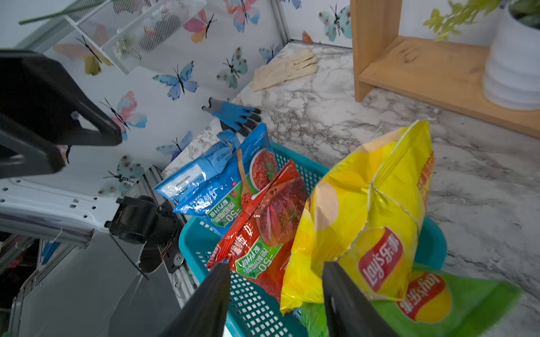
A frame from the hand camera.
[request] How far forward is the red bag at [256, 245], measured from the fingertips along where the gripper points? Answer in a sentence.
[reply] Projected onto the approach axis, the distance from the fingertips to the red bag at [256, 245] comes to 3 in.
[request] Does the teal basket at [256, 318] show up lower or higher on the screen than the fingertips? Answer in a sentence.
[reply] The teal basket at [256, 318] is lower in the 2D image.
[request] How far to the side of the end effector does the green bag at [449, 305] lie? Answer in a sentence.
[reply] Relative to the jaws, the side-to-side position of the green bag at [449, 305] is 5 in right.
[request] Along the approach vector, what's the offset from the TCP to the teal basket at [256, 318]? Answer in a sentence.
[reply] Along the gripper's pointing direction, the teal basket at [256, 318] lies ahead of the fingertips by 4 in.
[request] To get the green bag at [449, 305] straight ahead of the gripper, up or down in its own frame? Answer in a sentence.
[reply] In gripper coordinates, the vertical direction toward the green bag at [449, 305] is down.
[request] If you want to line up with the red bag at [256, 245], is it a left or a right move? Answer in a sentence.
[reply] To grasp the red bag at [256, 245], the jaws have to slide left.
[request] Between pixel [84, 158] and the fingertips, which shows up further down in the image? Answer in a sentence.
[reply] The fingertips are further down in the image.
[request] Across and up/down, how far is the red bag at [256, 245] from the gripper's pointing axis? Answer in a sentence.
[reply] The sideways and vertical offset from the gripper's axis to the red bag at [256, 245] is 1 in left and 3 in down.
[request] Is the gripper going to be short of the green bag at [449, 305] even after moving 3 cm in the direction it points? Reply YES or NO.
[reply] NO
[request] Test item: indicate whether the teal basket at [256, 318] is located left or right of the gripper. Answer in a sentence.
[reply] To reach the teal basket at [256, 318], the hand has to go left.
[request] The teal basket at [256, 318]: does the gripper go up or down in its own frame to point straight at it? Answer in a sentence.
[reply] To aim directly at the teal basket at [256, 318], the end effector must shift, in its own frame, down.
